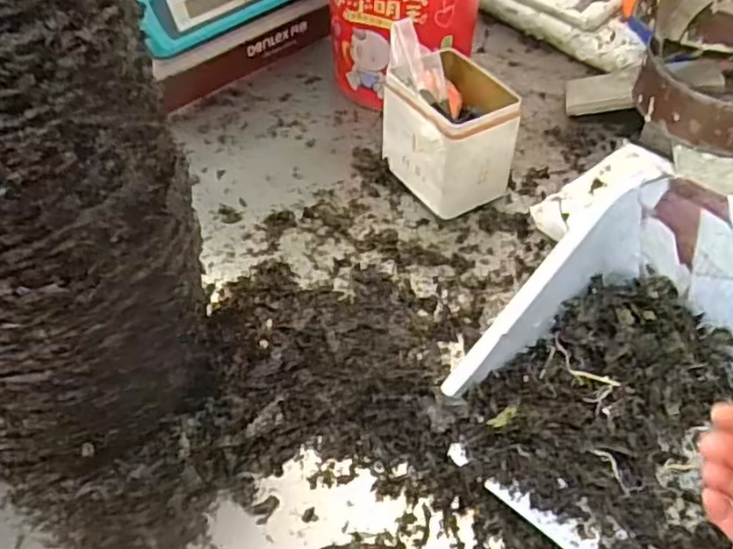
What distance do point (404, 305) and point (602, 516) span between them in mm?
228

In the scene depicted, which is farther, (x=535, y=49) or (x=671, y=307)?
(x=535, y=49)

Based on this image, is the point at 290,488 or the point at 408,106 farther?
the point at 408,106

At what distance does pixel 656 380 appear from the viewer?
492mm

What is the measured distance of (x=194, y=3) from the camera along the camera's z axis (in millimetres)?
695

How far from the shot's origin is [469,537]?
44.6 centimetres

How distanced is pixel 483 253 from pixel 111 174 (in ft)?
1.19

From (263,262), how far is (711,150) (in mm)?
428

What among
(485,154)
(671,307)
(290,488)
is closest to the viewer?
(290,488)

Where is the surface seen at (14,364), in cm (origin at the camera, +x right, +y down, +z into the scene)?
(-19.5, 5.0, 37.2)

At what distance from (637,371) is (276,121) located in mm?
464

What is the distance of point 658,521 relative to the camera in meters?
0.44

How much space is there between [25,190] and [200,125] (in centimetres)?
44.3

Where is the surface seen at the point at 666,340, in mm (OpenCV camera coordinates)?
(233, 51, 516)

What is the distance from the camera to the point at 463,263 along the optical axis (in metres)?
0.61

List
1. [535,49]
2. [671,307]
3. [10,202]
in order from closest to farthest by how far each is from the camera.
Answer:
[10,202] < [671,307] < [535,49]

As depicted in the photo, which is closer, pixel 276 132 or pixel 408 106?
pixel 408 106

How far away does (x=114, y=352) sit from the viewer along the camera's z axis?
405 mm

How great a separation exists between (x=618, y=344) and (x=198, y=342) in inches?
12.39

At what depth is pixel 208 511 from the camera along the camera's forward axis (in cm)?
45.6

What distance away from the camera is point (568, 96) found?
756 millimetres

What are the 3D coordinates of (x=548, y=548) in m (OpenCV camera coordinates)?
(0.118, 0.179, 0.433)

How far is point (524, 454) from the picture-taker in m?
0.47
